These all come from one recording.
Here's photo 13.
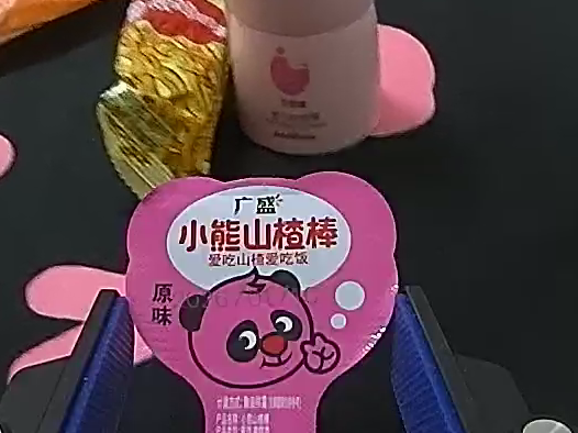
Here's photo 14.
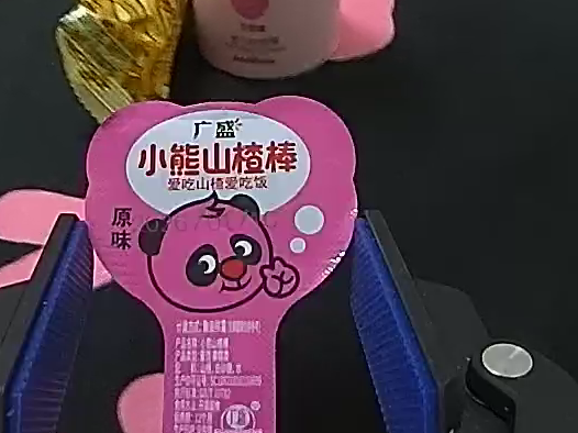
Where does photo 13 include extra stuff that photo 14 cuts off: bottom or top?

Top.

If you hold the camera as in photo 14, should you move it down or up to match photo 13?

Up.

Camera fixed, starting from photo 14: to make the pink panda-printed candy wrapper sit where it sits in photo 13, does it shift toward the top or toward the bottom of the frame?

Toward the bottom.

